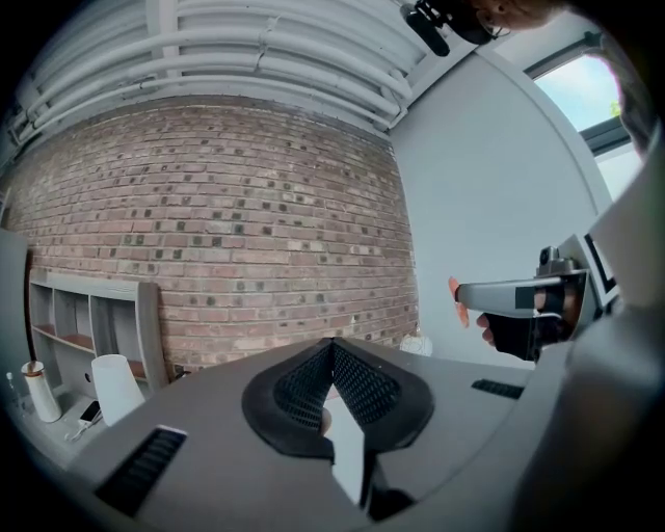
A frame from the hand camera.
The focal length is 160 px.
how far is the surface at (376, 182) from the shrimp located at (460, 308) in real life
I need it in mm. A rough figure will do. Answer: approximately 1045 mm
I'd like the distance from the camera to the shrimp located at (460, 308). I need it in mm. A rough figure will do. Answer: approximately 129 mm
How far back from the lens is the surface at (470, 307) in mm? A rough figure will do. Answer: approximately 119 mm
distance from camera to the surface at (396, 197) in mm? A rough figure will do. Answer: approximately 1033 mm
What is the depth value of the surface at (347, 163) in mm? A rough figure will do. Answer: approximately 886 mm
